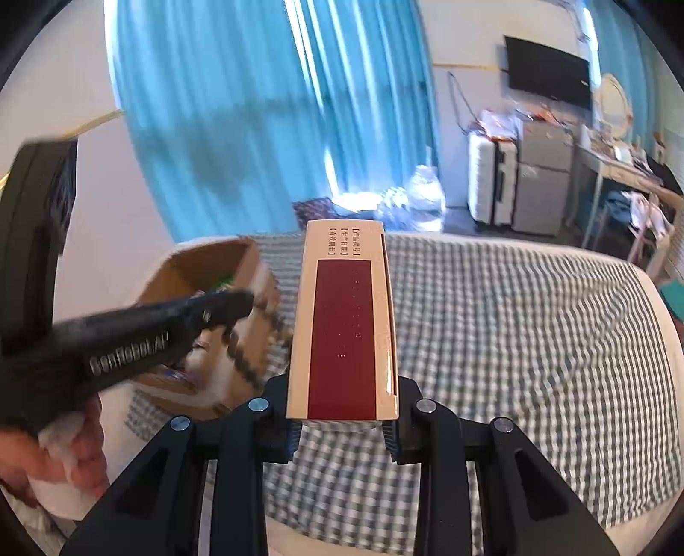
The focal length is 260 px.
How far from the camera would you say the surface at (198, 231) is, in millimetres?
983 millimetres

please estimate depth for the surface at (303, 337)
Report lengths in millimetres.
81 millimetres

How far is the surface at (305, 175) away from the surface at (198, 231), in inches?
41.6 inches

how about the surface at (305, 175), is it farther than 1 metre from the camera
Yes

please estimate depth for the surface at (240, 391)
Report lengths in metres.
0.308 metres

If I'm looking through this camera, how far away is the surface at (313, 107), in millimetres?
1687 millimetres

